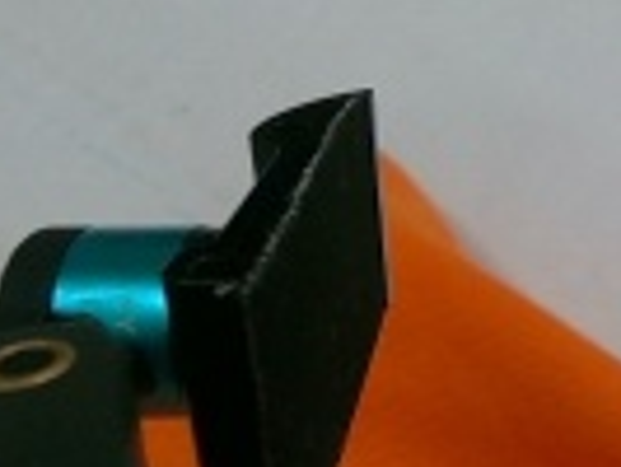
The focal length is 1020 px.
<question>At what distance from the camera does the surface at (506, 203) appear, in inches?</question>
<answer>9.2 in.</answer>
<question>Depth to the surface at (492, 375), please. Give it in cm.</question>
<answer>19.4 cm.</answer>
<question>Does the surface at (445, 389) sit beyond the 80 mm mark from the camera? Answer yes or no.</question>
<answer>Yes.</answer>
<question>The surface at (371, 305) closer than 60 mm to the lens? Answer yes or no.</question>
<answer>No.</answer>
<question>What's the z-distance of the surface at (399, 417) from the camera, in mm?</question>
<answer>200 mm.</answer>
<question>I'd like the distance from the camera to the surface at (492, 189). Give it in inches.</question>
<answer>9.3 in.</answer>
